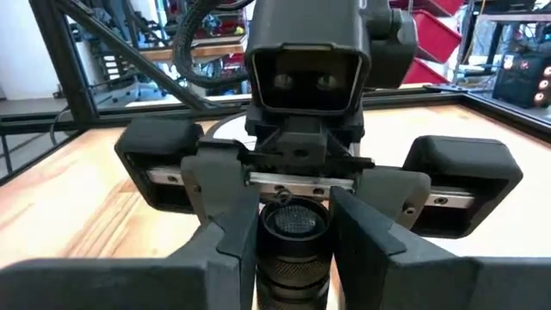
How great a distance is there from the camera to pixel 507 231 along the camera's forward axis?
0.256m

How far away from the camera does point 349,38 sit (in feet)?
0.384

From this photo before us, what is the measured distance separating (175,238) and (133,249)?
0.036m

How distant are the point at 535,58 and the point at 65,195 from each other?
348.8 centimetres

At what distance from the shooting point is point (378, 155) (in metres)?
0.417

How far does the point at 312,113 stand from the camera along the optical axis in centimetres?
14.9

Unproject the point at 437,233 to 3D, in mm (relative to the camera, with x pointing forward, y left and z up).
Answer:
(159, -93, -45)

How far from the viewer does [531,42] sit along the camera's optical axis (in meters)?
2.506

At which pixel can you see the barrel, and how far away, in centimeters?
[271, 250], 8.7 centimeters

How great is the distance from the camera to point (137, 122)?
156mm

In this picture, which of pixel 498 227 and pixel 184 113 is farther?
pixel 184 113

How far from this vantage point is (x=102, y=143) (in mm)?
505

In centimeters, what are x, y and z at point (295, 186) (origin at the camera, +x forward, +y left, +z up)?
(14.5, -1.0, -1.6)

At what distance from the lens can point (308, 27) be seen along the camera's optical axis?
121mm

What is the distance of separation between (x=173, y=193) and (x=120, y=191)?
0.222 m

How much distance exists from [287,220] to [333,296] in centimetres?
13.5

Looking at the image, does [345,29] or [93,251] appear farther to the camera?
[93,251]

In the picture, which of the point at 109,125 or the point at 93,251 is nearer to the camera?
the point at 93,251
